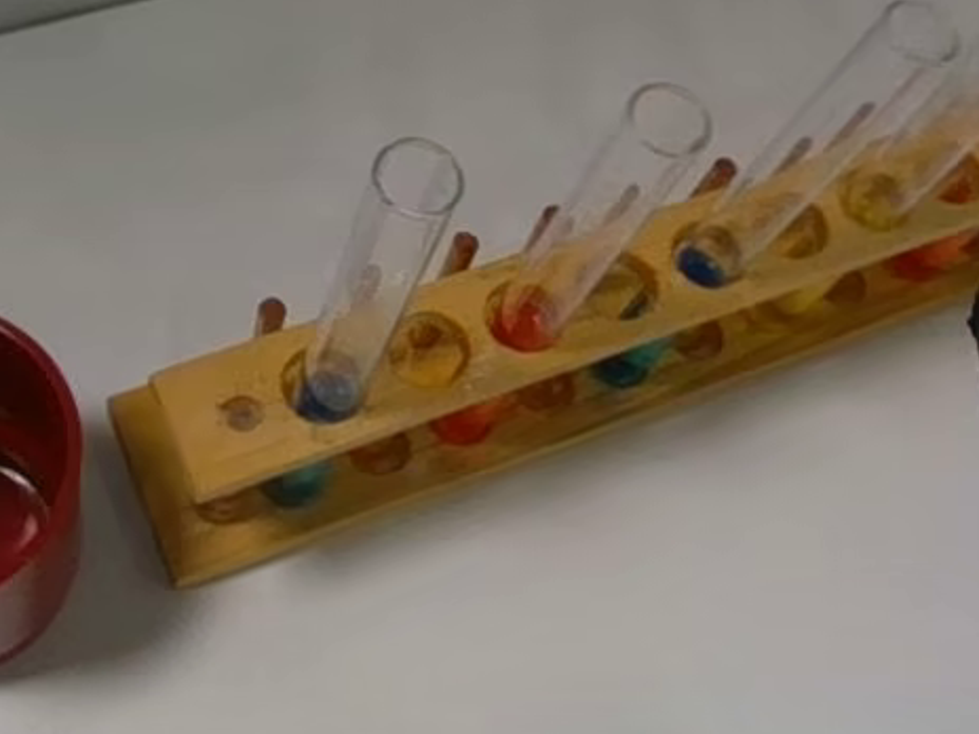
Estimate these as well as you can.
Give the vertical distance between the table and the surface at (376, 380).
about 0.091m
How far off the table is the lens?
about 0.408m
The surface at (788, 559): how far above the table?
about 0.000m
